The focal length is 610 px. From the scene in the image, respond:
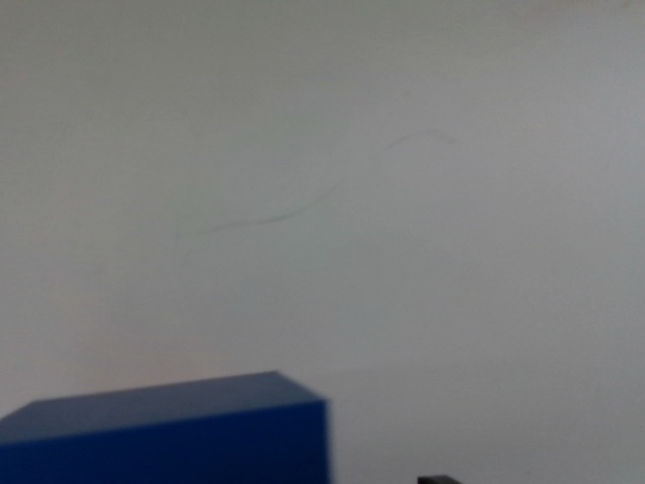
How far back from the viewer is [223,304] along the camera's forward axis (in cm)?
21.2

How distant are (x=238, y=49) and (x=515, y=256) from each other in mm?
120

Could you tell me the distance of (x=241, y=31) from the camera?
0.209 meters

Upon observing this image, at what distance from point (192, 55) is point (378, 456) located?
155mm

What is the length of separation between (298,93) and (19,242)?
0.361 ft

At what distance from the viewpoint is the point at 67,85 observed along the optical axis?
207mm

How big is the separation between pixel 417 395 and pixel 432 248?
53 mm

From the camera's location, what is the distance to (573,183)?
0.713 ft

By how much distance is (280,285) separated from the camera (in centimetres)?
21.2

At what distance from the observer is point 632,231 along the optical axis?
219 mm

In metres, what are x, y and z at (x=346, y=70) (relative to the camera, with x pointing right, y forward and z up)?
(0.008, 0.212, 0.059)

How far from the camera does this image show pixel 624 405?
220 mm

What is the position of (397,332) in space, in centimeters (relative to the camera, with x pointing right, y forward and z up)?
(2.6, 21.5, -3.2)

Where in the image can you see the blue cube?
[152, 430]

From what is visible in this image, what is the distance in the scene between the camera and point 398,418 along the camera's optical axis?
217mm
